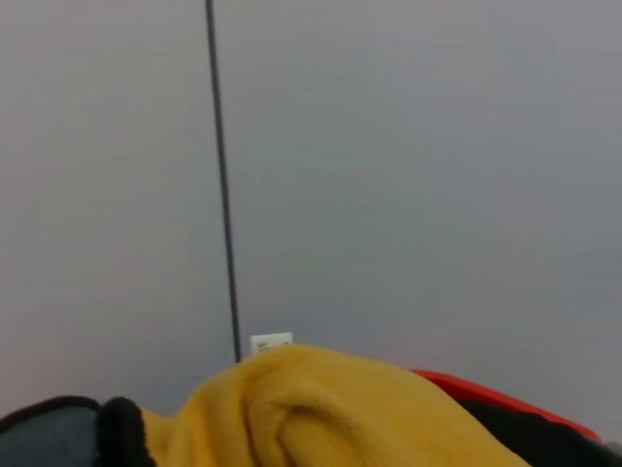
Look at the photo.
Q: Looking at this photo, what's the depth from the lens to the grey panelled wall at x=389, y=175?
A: It's roughly 34.7cm from the lens.
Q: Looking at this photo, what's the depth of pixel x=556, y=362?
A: It's roughly 44.0cm from the lens.
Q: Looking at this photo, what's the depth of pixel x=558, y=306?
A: It's roughly 42.8cm from the lens.
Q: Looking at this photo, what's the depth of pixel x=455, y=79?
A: It's roughly 34.7cm from the lens.
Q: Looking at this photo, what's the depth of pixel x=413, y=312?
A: It's roughly 38.1cm from the lens.
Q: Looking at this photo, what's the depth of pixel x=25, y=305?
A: It's roughly 30.9cm from the lens.
